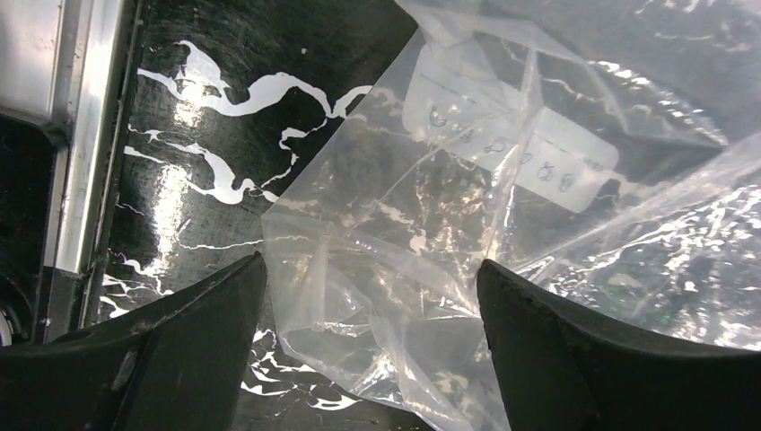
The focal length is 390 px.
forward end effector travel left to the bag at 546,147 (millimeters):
75
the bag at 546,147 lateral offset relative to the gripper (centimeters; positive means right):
+9
